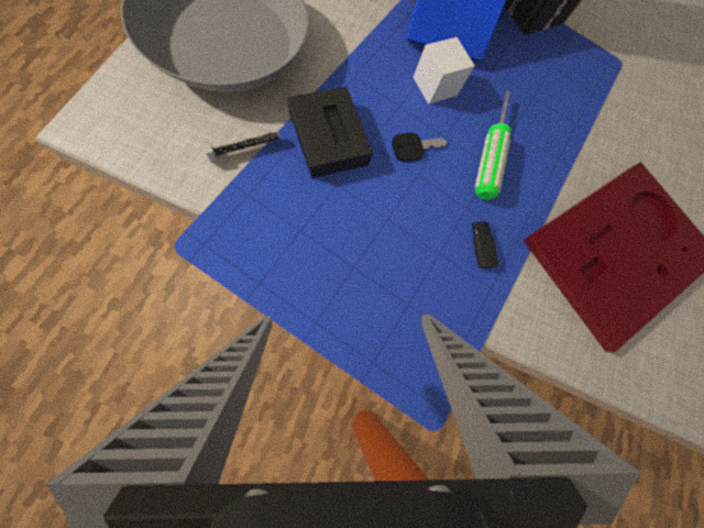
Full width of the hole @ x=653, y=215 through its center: 2in
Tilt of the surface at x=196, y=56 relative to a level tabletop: 0°
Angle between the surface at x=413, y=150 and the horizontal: 0°
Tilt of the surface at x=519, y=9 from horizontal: 90°
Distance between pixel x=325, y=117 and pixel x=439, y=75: 4in
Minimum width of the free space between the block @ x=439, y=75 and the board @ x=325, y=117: 3in
